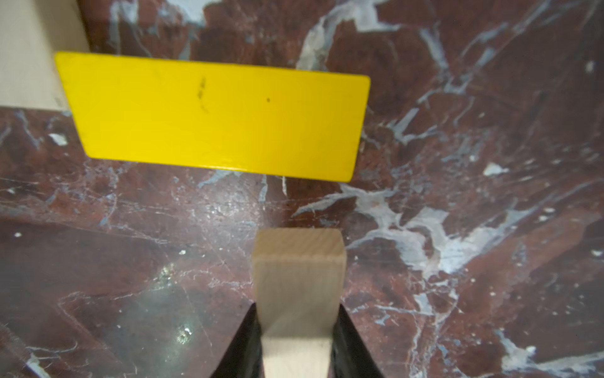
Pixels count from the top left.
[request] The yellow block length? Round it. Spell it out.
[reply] nine centimetres
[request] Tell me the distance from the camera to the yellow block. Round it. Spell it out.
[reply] six centimetres
